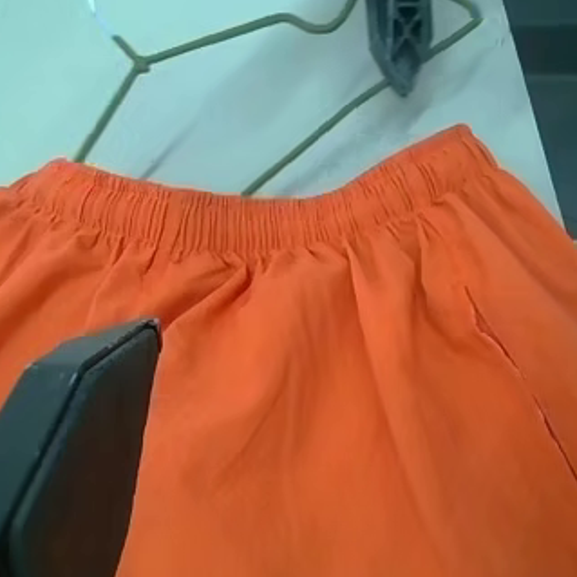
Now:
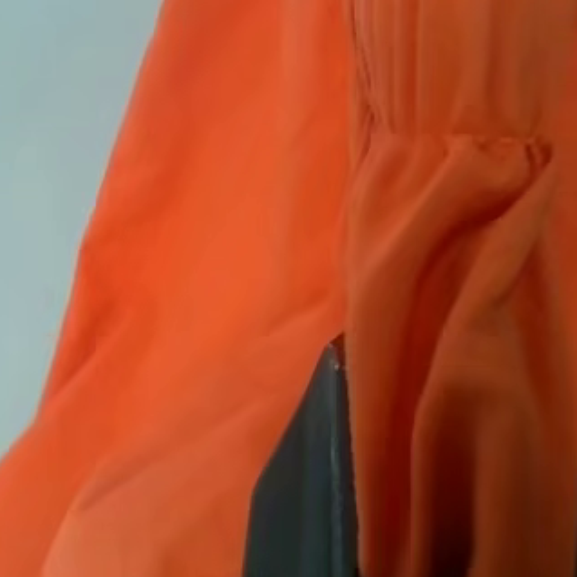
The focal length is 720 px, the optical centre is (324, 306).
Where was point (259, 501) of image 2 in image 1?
on the gripper
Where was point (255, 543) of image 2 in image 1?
on the gripper
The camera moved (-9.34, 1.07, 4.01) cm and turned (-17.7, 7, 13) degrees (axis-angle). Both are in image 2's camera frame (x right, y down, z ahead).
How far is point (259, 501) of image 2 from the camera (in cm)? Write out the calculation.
Same point in image 1: it moves with the camera, so can't triangulate
Estimated depth ~ 6.7 cm
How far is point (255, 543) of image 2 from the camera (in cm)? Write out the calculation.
Same point in image 1: it moves with the camera, so can't triangulate
Estimated depth ~ 6.4 cm
